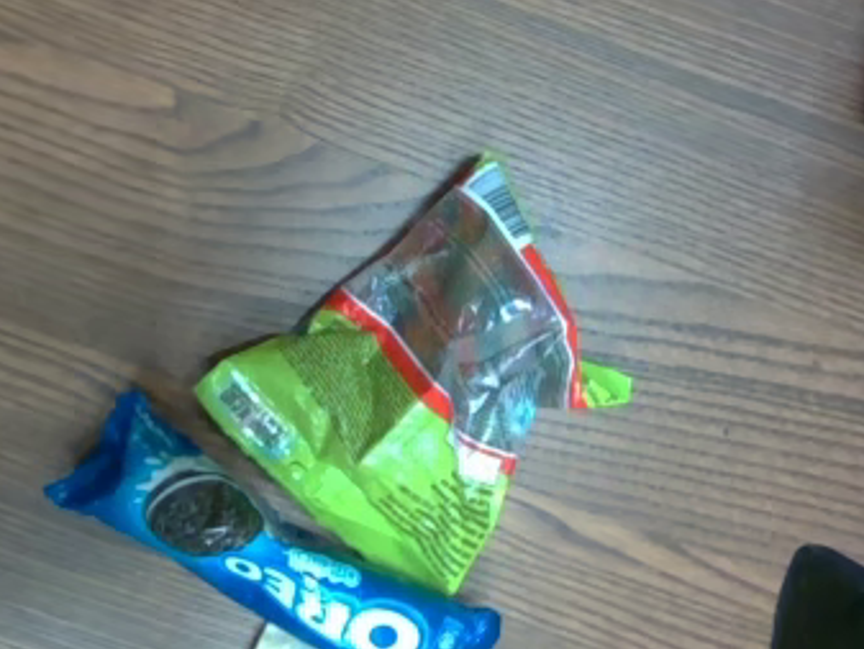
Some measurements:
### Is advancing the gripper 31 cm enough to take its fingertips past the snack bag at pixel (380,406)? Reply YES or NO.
YES

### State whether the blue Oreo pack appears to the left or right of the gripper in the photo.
right

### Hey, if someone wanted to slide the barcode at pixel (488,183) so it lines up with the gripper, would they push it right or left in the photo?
left

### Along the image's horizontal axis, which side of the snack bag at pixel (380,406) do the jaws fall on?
left

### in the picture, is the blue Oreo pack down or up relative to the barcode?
down

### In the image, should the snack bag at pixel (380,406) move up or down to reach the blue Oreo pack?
down

